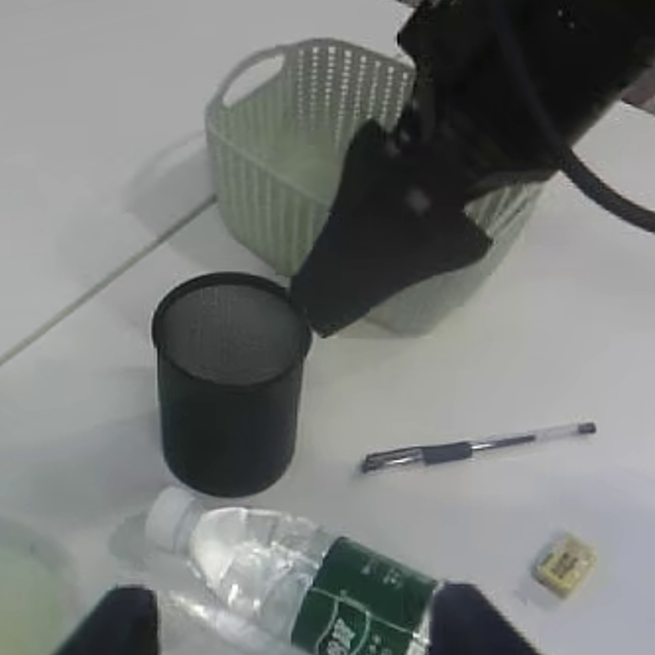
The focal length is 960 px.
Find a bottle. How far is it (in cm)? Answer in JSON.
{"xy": [311, 589], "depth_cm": 46.6}
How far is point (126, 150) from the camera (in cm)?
74.5
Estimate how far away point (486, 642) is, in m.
0.099
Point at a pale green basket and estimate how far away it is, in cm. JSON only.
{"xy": [282, 138], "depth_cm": 72.2}
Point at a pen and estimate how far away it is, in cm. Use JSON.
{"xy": [453, 451], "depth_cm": 58.3}
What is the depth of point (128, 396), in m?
0.599
